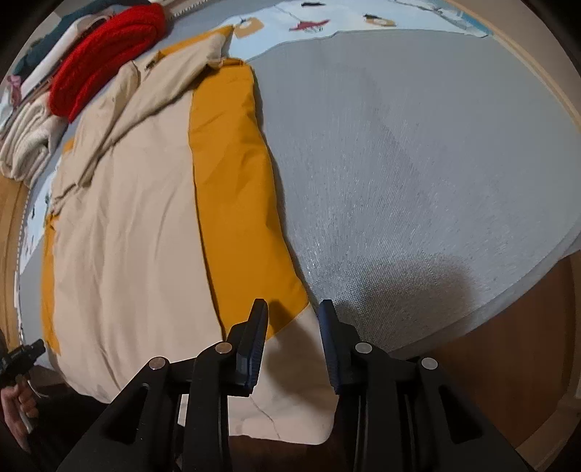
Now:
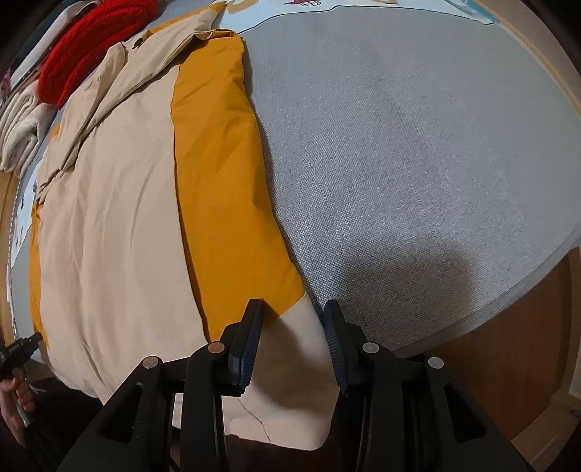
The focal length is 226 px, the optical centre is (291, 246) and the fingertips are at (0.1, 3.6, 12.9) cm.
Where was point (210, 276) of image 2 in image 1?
[227, 289]
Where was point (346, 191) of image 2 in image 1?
[347, 215]
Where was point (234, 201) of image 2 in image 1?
[249, 224]
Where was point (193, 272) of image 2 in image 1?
[212, 286]
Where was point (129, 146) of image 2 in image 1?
[148, 169]
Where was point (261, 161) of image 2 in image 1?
[273, 189]
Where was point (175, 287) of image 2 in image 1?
[196, 300]
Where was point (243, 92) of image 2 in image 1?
[256, 124]
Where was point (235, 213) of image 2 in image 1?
[250, 234]
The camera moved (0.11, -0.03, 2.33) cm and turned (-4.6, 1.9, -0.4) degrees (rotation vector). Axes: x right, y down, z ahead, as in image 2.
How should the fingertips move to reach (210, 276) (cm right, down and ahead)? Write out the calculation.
Match in image 1: (227, 289)
Lens distortion: too large to triangulate
Depth ≈ 13.6 cm
Right of the camera ≈ -5.2 cm
Down from the camera ≈ 1.9 cm
Offset = (right, down, depth) − fingertips = (-5.2, 1.9, 13.6) − (0.1, 3.6, 12.9) = (-5.3, -1.7, 0.7) cm
Between the fingers? no
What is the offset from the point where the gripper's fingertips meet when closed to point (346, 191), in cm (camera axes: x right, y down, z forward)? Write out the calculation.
Match in image 1: (347, 215)
Lens distortion: small
With the camera's turn undone = (347, 215) rotated by (4.6, -1.9, 0.4) degrees = (340, 197)
Disparity in x = 340 − 346 = -6 px, too small to triangulate
Depth ≈ 13.5 cm
Right of the camera ≈ 3.5 cm
Down from the camera ≈ -3.4 cm
Offset = (right, down, depth) − fingertips = (3.5, -3.4, 13.5) − (0.1, 3.6, 12.9) = (3.4, -7.0, 0.6) cm
Between the fingers? no
